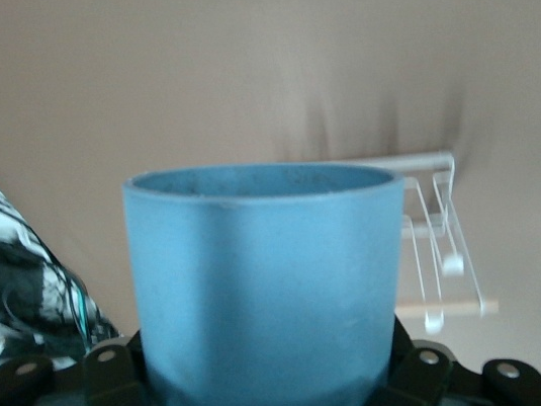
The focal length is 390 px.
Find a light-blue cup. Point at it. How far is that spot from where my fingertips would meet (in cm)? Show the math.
Where the fingertips would meet: pixel (277, 325), depth: about 16.4 cm
Light-blue cup: pixel (264, 264), depth: about 9.2 cm
Ahead = object depth - fingertip depth = 9.2 - 16.4 = -7.2 cm
Right of the fingertips: about 0.1 cm
Down from the fingertips: about -4.2 cm
Straight-line distance = sqrt(ahead^2 + right^2 + down^2) = sqrt((-7.2)^2 + 0.1^2 + (-4.2)^2) = 8.3 cm
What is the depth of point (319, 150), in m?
0.50
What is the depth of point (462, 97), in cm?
44.3
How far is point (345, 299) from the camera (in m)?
0.10
